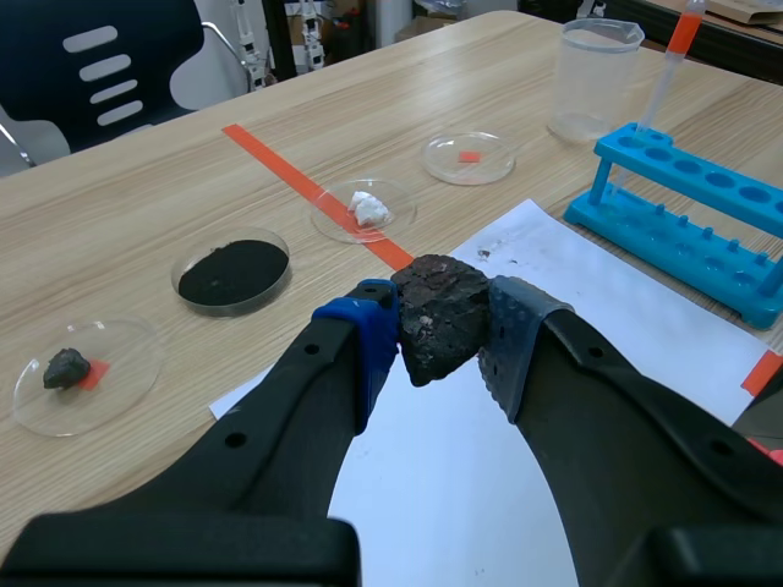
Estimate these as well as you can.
With an aperture of 6 centimeters, is the gripper too narrow for the dark lumpy mineral rock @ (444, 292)? -> No
If the dark lumpy mineral rock stays put, does the white paper @ (442, 489) need a nudge closer to the camera or farther from the camera to meet it? -> Closer
In the image, should the white paper @ (442, 489) move up or down to reach the dark lumpy mineral rock? -> Up
